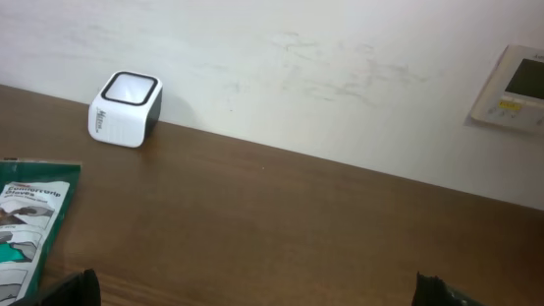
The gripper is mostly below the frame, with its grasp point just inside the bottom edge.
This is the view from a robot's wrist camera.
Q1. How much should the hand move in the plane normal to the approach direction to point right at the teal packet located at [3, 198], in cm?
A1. 26.1 to the left; 8.9 down

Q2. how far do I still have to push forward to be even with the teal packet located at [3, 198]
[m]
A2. 0.220

